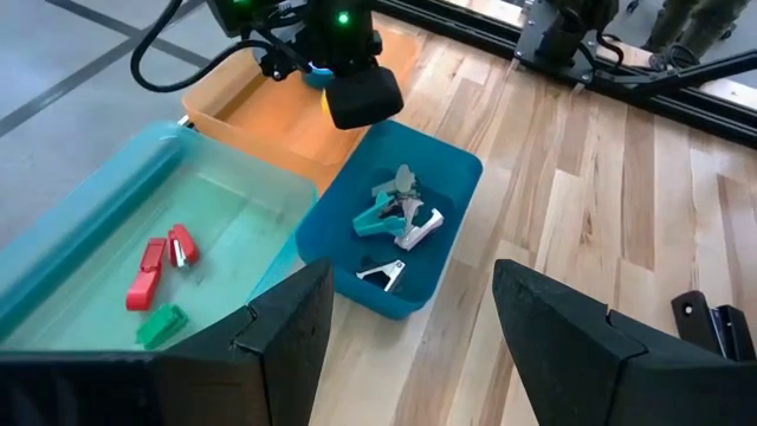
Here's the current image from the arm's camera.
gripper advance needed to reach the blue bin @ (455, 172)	32.3 cm.
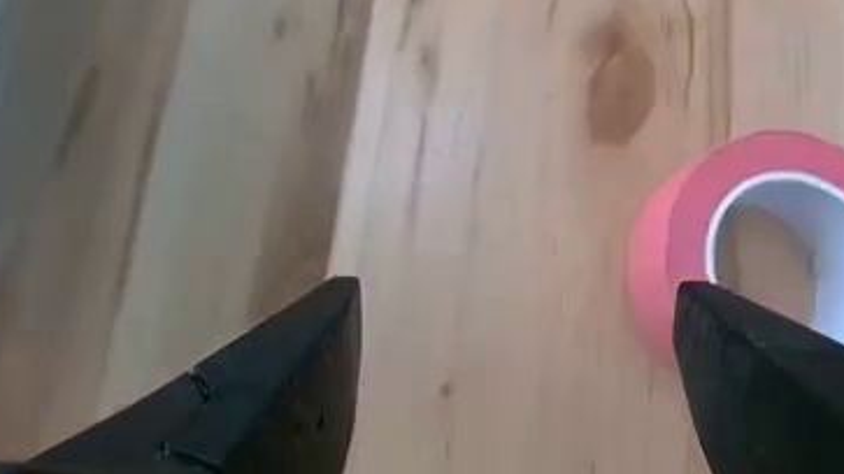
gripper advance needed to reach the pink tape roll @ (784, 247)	7.9 cm.
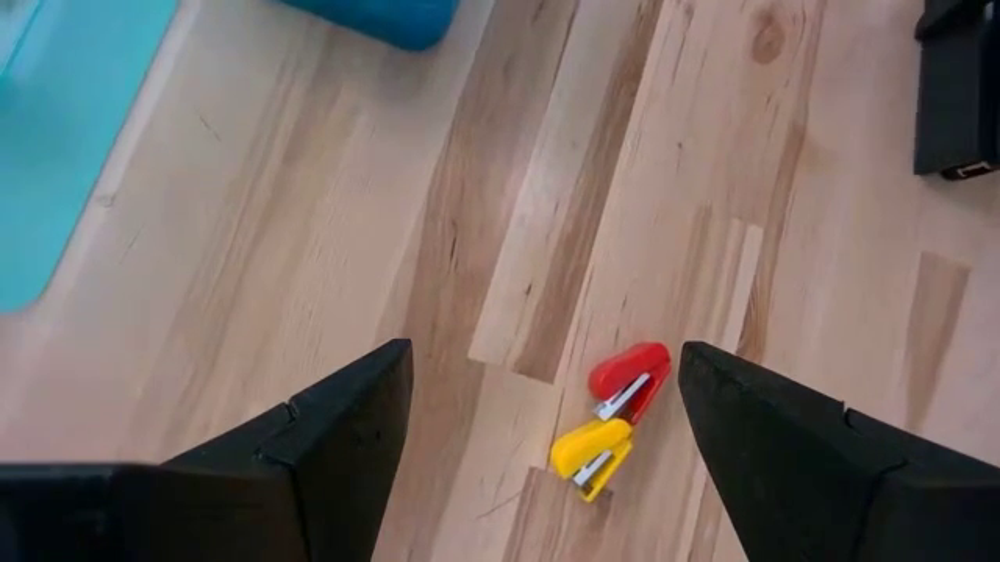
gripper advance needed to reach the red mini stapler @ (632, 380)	11.4 cm.
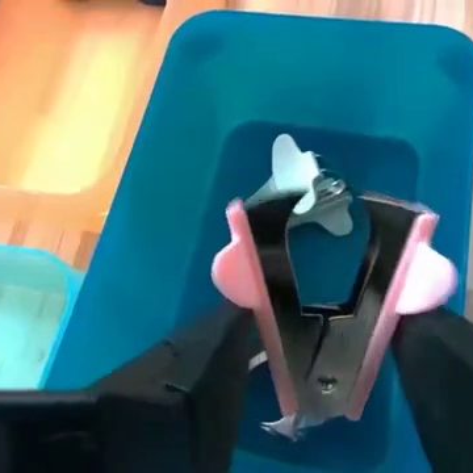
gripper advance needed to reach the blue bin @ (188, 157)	10.5 cm.
